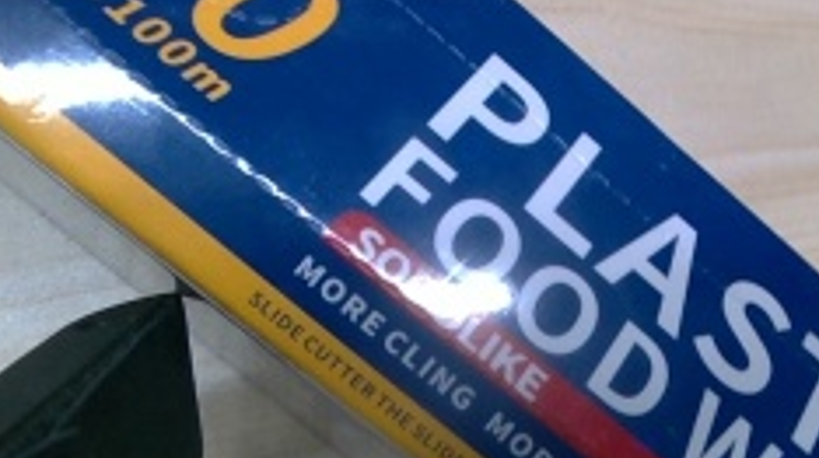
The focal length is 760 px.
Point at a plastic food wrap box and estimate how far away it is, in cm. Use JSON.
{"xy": [663, 403], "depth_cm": 8.4}
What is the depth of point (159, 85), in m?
0.082
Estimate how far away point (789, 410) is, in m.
0.089
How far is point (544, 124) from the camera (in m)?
0.089
